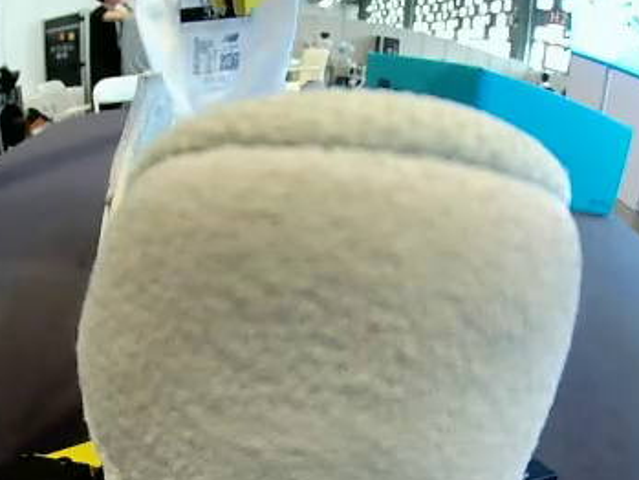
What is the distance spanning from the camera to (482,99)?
13.76 inches

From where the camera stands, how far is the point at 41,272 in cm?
20.4

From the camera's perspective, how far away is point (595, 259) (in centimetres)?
31.6

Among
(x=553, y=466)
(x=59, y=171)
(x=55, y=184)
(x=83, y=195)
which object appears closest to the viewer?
(x=553, y=466)

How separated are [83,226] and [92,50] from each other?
14.220ft

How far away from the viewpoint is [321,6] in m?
5.605

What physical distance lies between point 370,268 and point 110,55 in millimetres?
4019

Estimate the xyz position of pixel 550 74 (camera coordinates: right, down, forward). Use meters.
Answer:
(3.747, -2.789, 5.024)

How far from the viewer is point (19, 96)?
8.615ft

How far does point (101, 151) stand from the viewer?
466 mm

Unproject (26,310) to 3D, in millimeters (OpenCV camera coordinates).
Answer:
(-165, 35, 170)

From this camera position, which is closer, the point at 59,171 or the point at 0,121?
the point at 59,171

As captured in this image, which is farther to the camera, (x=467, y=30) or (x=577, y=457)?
(x=467, y=30)

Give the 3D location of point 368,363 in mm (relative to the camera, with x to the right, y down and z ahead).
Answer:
(6, 14, 41)

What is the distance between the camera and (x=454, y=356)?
42 millimetres

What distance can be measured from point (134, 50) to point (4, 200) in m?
2.965

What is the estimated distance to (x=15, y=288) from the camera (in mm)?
185

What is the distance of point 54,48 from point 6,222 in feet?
16.389

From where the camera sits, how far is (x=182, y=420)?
42 mm

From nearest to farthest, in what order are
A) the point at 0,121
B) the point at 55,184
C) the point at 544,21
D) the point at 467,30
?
the point at 55,184 < the point at 0,121 < the point at 544,21 < the point at 467,30

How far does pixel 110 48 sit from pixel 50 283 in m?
3.848

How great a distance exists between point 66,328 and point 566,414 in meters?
0.258

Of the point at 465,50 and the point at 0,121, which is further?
the point at 465,50
